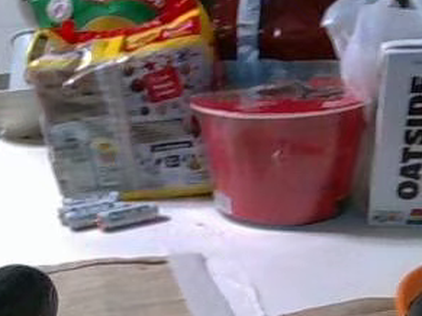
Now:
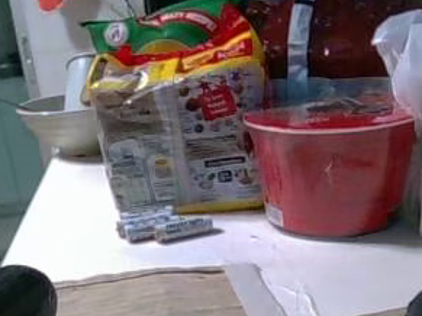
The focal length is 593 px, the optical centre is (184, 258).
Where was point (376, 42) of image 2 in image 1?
[326, 24]
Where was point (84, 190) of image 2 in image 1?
[27, 174]
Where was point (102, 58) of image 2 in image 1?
[42, 34]
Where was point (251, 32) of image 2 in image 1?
[200, 10]
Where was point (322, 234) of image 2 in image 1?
[270, 222]
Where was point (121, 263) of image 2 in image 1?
[62, 252]
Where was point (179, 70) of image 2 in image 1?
[123, 48]
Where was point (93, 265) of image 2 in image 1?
[32, 256]
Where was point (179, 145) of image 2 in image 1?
[124, 128]
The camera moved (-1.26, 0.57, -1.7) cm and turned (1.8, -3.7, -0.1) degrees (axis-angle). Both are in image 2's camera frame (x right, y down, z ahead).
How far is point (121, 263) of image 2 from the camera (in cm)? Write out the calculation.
Same point in image 1: (62, 252)
Lens distortion: small
Without the rotation = (62, 252) rotated by (-1.8, 3.7, 0.1) degrees = (101, 270)
Disparity in x = 101 - 121 = -20 px
Pixels from centre = 101 - 184 = -83 px
Depth = (focal length · move right - pixels from centre · move ahead) / disparity = (593 · (-1.26) - (-83) · (-1.7)) / (-20) = (-747.18 - 141.1) / (-20) = -888.28 / (-20) = 44.4 cm
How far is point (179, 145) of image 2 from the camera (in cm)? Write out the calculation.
Same point in image 1: (124, 128)
Lens distortion: small
Without the rotation = (124, 128) rotated by (-1.8, 3.7, 0.1) degrees = (163, 148)
Disparity in x = 163 - 179 = -16 px
Pixels from centre = 163 - 184 = -21 px
Depth = (focal length · move right - pixels from centre · move ahead) / disparity = (593 · (-1.26) - (-21) · (-1.7)) / (-16) = (-747.18 - 35.7) / (-16) = -782.88 / (-16) = 48.9 cm
